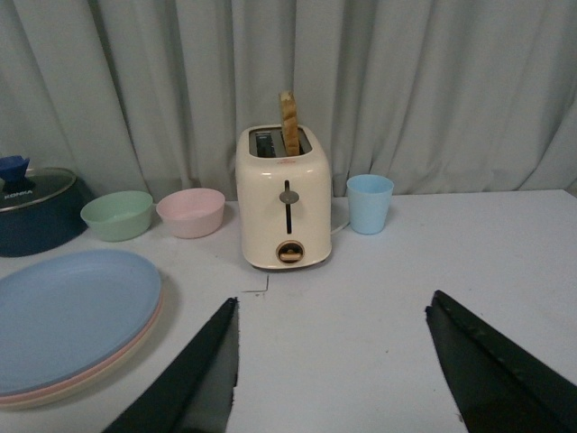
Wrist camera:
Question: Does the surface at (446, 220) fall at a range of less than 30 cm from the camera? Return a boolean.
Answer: false

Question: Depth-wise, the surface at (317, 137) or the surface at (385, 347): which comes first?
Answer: the surface at (385, 347)

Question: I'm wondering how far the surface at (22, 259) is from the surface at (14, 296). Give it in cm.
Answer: about 13.4 cm

